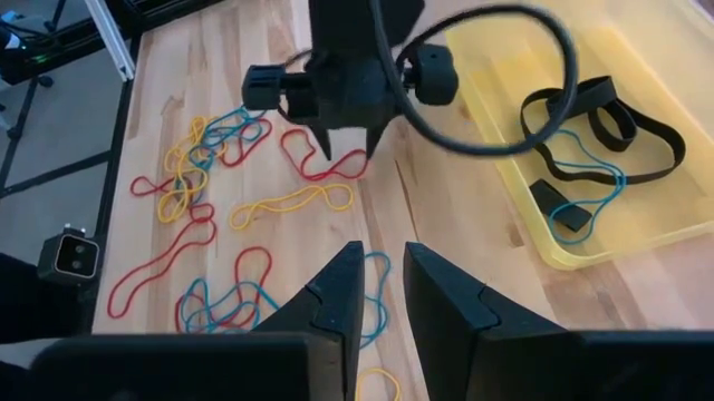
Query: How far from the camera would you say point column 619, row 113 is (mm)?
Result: 320
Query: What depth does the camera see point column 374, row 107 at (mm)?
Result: 263
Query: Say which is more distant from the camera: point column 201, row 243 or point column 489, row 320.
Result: point column 201, row 243
